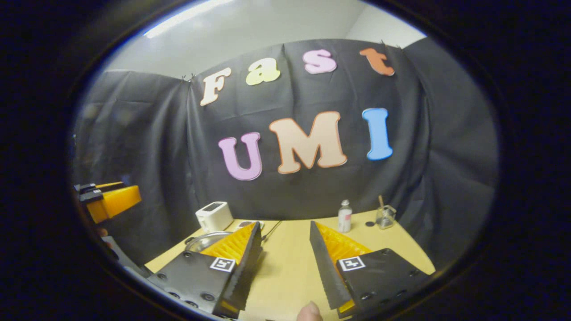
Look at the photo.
Comparing the table seen at 290,267 with point 235,176, the nearer to the camera is the table seen at 290,267.
The distance from the camera to point 390,173 is 663 mm.
For point 325,154 versus point 190,181, closer to the camera is point 325,154.
The Euclidean distance from point 390,173 to point 325,154 measures 414 mm.
The camera sees point 192,209 at a depth of 753 mm.
